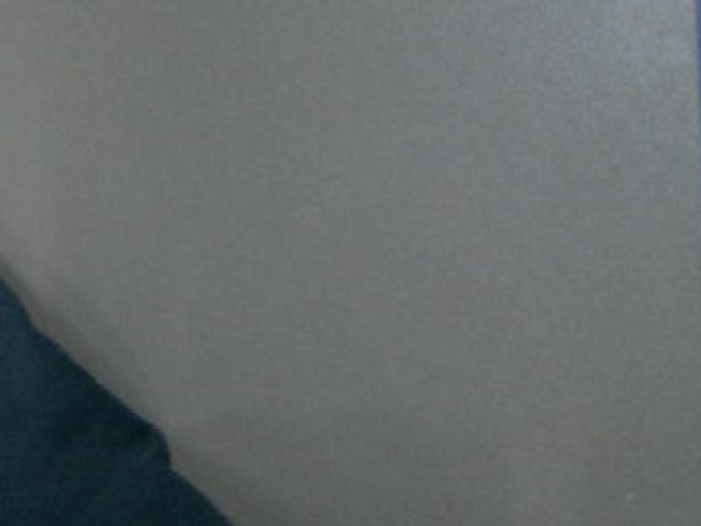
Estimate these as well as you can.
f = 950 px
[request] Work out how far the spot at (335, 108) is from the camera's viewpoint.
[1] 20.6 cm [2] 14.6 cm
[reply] 1
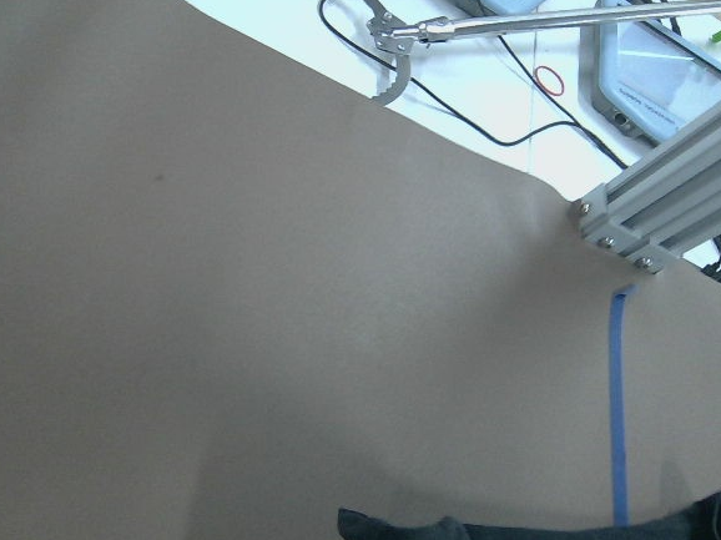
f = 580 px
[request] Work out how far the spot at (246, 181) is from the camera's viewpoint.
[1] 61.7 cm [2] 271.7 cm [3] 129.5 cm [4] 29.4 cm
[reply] 4
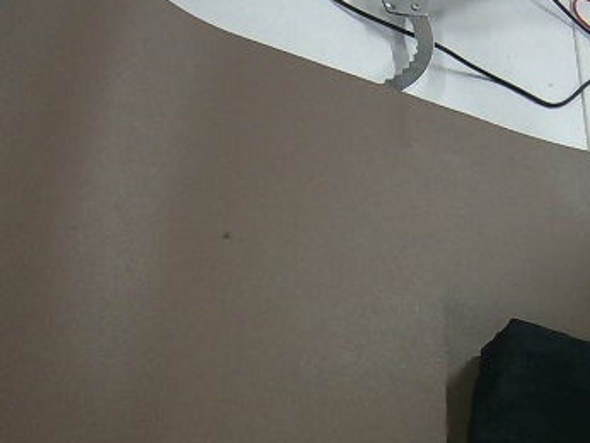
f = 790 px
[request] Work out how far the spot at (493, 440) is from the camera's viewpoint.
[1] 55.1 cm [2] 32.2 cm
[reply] 2
